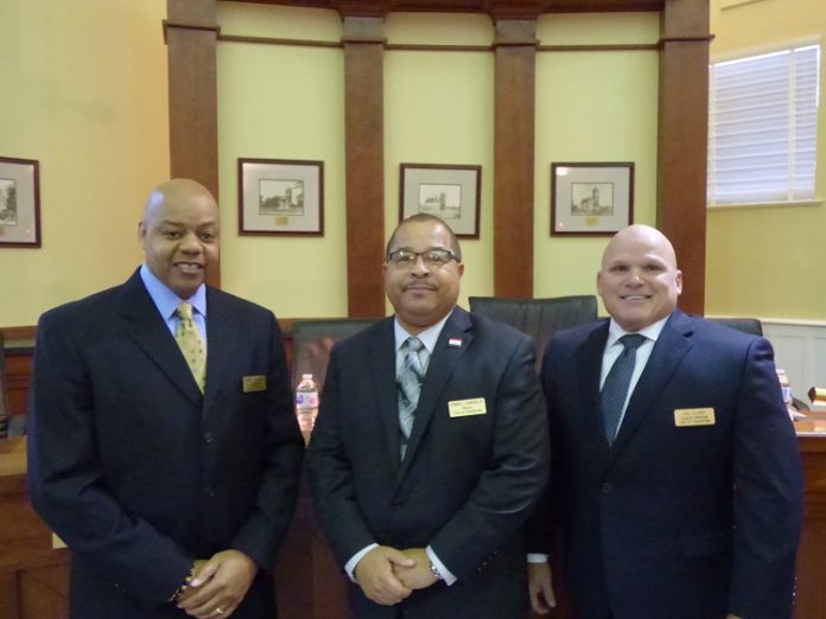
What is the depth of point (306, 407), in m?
2.391
